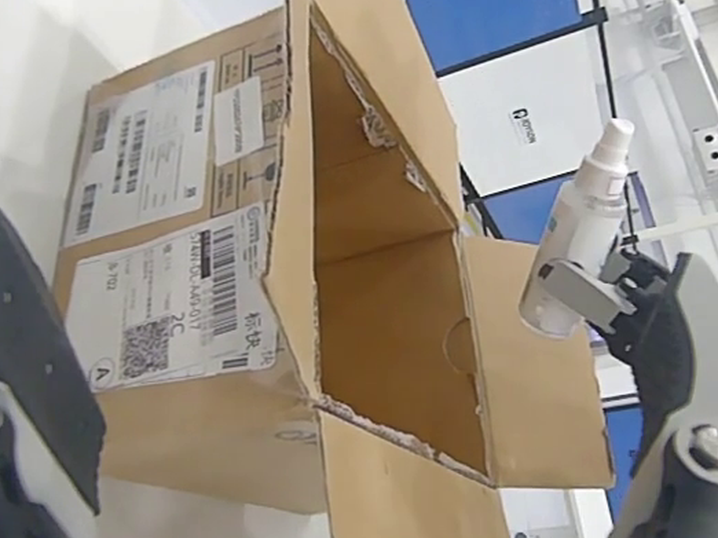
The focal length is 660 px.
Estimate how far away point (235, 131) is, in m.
0.348
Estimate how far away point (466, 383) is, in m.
0.557
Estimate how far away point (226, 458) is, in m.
0.355
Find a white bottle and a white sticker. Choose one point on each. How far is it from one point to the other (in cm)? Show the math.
White bottle: pixel (586, 213), depth ≈ 38.1 cm
White sticker: pixel (164, 310), depth ≈ 31.6 cm
Offset in the image plane ≈ 23.1 cm
Depth offset = 38.1 - 31.6 = 6.5 cm
Total distance = sqrt(offset in the image plane^2 + depth offset^2) = sqrt(23.1^2 + 6.5^2) = 24.0 cm
